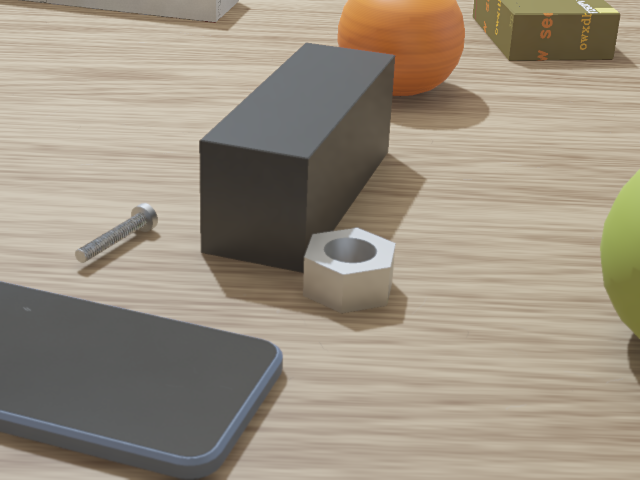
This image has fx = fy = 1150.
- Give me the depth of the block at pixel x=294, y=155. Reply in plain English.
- 16.9 inches.
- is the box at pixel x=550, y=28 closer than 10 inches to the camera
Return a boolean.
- false
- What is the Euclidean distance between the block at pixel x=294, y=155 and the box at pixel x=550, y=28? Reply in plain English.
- Best guess: 11.8 inches.
